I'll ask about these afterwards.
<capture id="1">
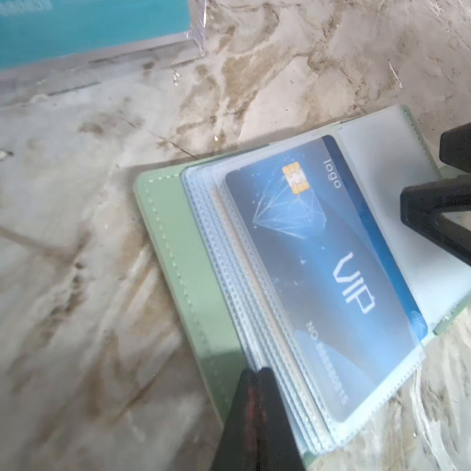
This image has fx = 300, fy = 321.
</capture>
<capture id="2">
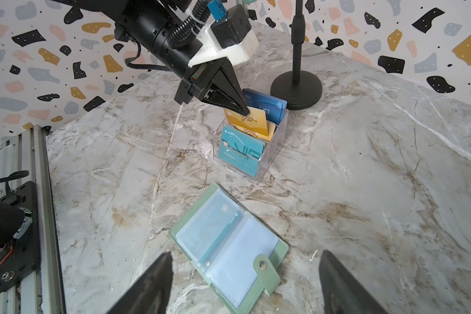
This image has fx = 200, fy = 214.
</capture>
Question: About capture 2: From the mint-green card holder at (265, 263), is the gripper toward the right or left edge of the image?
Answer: Left

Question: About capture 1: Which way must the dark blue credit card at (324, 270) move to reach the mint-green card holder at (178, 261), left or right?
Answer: Left

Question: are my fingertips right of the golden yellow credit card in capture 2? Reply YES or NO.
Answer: NO

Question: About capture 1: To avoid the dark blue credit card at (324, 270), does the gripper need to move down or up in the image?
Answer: Down

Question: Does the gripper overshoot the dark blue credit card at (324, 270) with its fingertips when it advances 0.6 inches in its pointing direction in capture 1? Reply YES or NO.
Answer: NO

